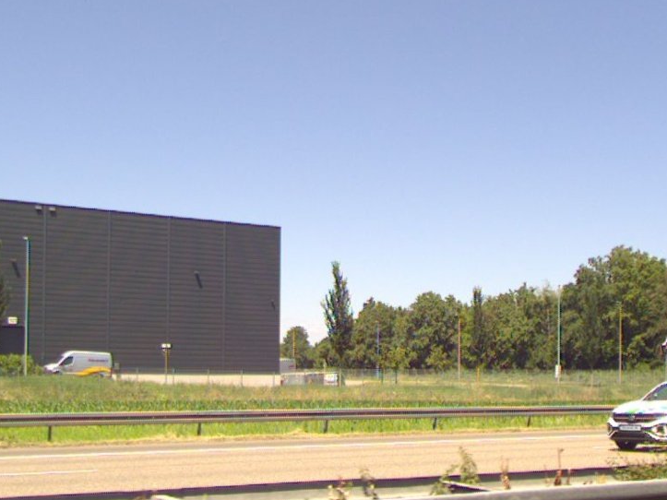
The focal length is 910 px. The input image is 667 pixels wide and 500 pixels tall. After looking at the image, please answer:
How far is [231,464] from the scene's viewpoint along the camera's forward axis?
1442 cm

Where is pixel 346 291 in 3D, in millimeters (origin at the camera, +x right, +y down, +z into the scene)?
(959, 3230, 71498)

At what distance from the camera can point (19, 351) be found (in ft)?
240

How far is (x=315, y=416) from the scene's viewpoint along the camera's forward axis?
1224 inches

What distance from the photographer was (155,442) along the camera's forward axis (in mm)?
19872

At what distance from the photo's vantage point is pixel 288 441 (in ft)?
68.0

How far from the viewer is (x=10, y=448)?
17.9 meters

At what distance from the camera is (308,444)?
63.9 feet

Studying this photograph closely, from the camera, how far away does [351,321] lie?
70613 mm

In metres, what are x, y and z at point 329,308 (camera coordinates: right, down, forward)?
(-0.37, 4.46, 70.80)

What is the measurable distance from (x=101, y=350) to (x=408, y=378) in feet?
88.2

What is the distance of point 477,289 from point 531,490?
74.9 meters

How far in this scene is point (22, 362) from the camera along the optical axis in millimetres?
63600

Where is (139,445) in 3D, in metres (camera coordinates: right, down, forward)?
(-4.22, 4.06, 19.24)
